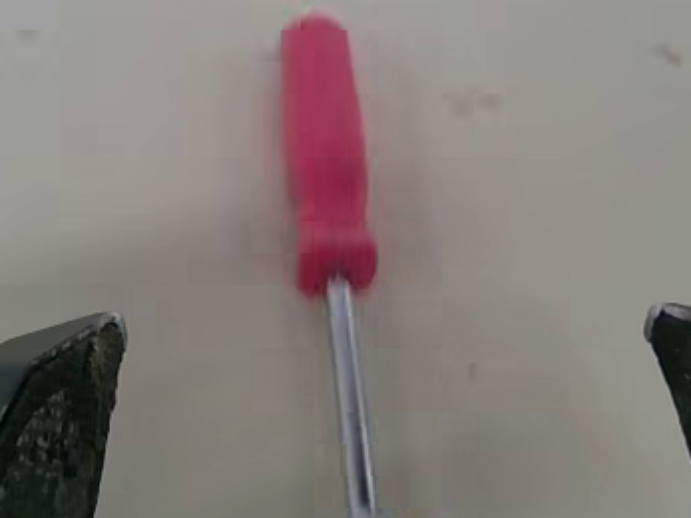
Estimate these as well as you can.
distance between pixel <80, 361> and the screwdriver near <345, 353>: 7.3 centimetres
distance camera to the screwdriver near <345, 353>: 15.2 centimetres
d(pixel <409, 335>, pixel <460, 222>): 3.5 centimetres
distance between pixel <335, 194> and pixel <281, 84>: 4.7 centimetres
